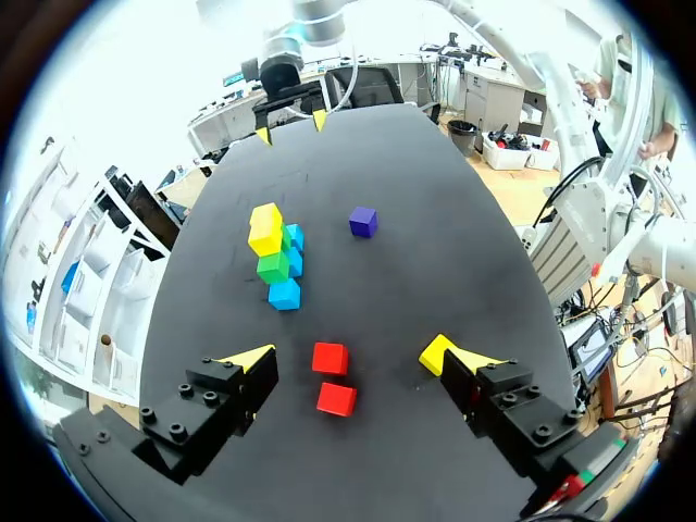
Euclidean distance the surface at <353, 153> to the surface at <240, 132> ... 308.2 centimeters
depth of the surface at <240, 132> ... 251.1 centimeters
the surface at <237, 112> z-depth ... 224.6 centimeters
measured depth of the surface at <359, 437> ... 19.1 centimeters
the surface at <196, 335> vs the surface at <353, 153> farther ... the surface at <353, 153>
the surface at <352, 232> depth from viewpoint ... 33.4 centimeters
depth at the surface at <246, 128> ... 249.4 centimeters
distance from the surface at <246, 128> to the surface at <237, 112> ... 29.6 centimeters
